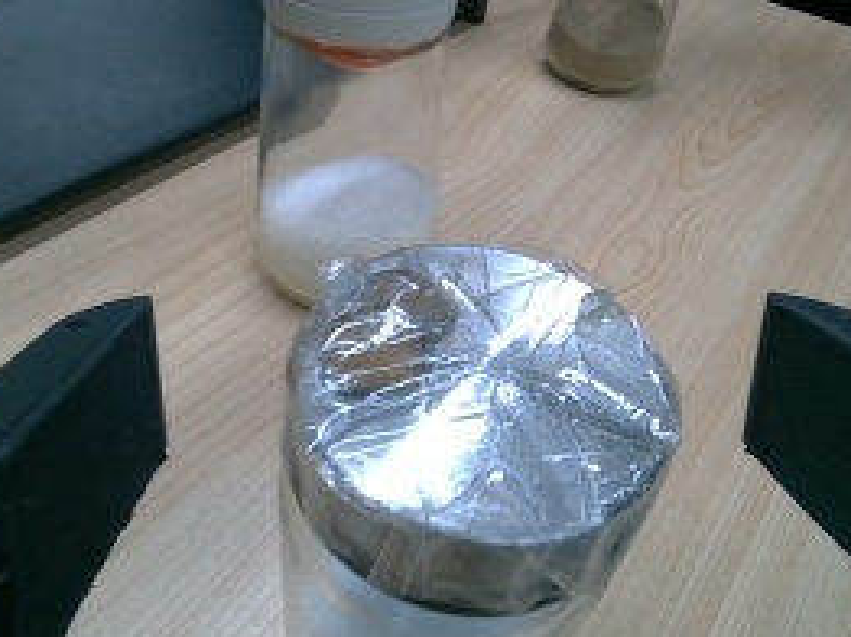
> will need to grip the foil-topped jar at column 482, row 440, how wide is it
Measure in cm.
That'd be about 5.1 cm.
> Find the depth of the foil-topped jar at column 482, row 440. Measure in cm.
Depth: 9.0 cm.
